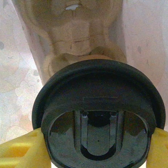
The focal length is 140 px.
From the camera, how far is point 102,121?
2.95 inches

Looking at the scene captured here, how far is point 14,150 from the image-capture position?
2.91 inches

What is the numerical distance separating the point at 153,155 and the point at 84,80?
0.175 ft

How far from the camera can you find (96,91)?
2.84 inches

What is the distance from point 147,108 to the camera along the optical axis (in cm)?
7.0

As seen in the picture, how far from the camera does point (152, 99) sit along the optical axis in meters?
0.084

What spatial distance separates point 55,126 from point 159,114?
2.51 inches

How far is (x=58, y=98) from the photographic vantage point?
78mm

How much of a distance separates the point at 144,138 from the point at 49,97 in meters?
0.060

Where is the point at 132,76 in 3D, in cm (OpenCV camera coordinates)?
(2.8, -0.4, 8.0)

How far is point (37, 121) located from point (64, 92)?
31 millimetres

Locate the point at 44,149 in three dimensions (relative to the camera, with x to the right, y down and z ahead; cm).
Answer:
(-2.1, 3.6, 7.9)

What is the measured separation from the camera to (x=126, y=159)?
0.271 feet

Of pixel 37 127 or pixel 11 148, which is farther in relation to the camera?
pixel 37 127

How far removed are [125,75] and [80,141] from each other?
0.148ft

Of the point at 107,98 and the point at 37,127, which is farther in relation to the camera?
the point at 37,127

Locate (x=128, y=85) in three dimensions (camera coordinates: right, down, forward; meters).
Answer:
(0.025, 0.001, 0.079)

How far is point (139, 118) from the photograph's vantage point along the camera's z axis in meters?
0.072

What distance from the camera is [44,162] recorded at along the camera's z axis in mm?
78

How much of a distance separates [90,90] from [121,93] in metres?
0.016
